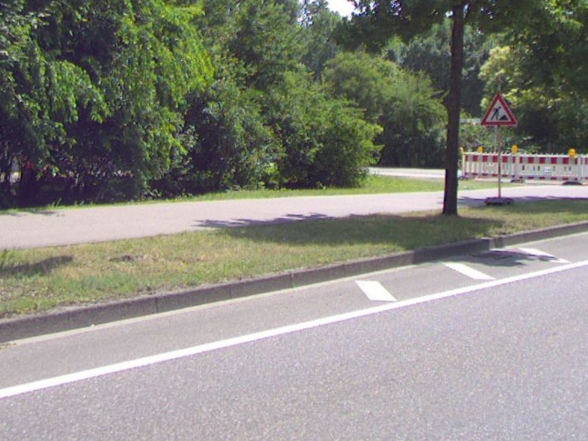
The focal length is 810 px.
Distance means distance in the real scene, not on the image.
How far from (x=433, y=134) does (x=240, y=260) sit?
42920 mm

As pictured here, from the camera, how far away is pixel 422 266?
33.5 feet

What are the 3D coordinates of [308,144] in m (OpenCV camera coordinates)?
(0.40, -2.21, 25.25)

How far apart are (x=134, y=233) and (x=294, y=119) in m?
14.7

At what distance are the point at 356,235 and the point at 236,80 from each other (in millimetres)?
12397

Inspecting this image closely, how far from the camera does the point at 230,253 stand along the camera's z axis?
9.53m

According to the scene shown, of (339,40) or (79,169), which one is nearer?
(339,40)

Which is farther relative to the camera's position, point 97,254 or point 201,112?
point 201,112

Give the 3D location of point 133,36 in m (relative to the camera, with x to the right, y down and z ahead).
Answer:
(-3.26, -3.65, 16.28)

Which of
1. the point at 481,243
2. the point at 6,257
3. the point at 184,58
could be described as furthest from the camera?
the point at 184,58

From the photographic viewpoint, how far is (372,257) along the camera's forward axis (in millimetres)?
10010

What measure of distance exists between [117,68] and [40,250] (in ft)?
26.8

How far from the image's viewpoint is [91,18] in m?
17.2

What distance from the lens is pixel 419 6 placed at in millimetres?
13496

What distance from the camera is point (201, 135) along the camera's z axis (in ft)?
78.4

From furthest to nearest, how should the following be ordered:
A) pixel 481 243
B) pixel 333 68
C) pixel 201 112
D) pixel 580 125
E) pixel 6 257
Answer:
1. pixel 580 125
2. pixel 333 68
3. pixel 201 112
4. pixel 481 243
5. pixel 6 257

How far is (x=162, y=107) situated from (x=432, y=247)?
8.74 m

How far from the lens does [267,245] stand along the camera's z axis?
34.4 ft

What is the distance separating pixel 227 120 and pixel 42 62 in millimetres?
8760

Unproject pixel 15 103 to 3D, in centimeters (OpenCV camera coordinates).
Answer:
(-581, -233, 1626)

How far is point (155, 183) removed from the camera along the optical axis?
21.3m

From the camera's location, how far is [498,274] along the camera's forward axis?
9.97 m

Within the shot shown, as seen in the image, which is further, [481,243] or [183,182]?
[183,182]
